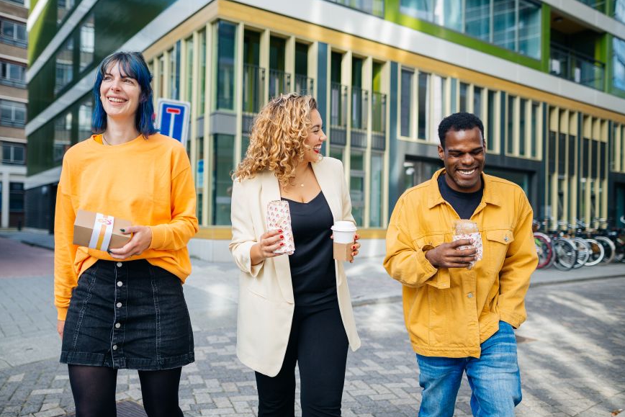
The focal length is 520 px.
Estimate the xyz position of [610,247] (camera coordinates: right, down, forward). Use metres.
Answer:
(8.55, 1.13, 15.42)

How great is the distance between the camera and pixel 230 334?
19.9 ft

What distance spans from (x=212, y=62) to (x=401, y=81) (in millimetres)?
7035

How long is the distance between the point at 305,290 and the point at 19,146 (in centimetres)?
4829

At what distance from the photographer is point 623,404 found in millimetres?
4173

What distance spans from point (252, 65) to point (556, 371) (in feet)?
39.2

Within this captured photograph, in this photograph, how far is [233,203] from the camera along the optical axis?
253 centimetres

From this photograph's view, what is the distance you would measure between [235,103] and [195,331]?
9.42m

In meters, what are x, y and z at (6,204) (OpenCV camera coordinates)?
(-25.36, -0.31, 41.73)

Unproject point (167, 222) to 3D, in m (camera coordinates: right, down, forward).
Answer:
(-0.68, 0.07, 2.39)

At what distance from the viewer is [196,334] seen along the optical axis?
19.6ft

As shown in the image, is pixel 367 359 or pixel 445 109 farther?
pixel 445 109

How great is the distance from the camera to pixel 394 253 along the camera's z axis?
240 centimetres

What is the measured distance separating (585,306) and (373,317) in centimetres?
384

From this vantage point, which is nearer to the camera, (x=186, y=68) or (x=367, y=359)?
(x=367, y=359)

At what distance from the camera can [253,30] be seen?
14.8 meters

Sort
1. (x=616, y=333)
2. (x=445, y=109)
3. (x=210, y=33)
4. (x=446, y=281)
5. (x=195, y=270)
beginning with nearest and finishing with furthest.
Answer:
1. (x=446, y=281)
2. (x=616, y=333)
3. (x=195, y=270)
4. (x=210, y=33)
5. (x=445, y=109)

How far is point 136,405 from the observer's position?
3.73 metres

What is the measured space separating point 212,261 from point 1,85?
38.8 metres

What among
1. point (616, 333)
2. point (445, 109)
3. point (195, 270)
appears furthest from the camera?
point (445, 109)

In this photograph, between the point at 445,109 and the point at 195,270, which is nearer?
the point at 195,270

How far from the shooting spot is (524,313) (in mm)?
2367

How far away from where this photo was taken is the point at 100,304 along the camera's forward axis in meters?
2.19
